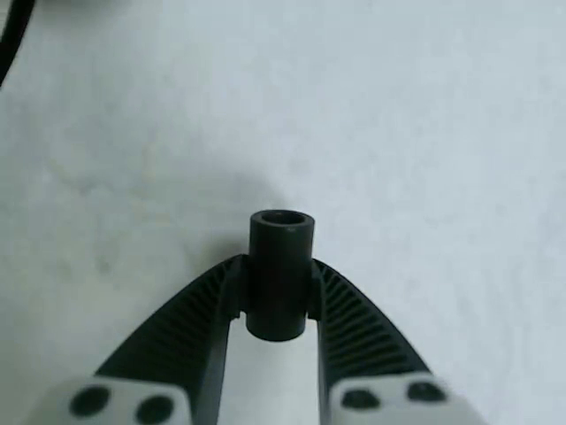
Q: Report the depth value at the spot at pixel (370, 332).
A: 96 millimetres from the camera.
Q: Checking: how far is the spot at pixel (243, 363) from my camera right now?
A: I'd say 147 millimetres.
Q: If I drew a straight line from the black sleeve at (280, 256) to the spot at pixel (27, 229), how long would it be?
A: I'd say 96 millimetres.
Q: What depth would a depth sensor at the camera report for the black sleeve at (280, 256)?
A: Somewhere near 120 millimetres.
Q: Check whether the distance from the camera to the spot at pixel (396, 112) is below 70 millimetres.
A: No.
Q: What's the distance from my viewpoint to the spot at pixel (379, 75)?
A: It's roughly 144 millimetres from the lens.
Q: How distant is the spot at pixel (243, 363) from the spot at pixel (370, 332)?
A: It's about 68 millimetres.
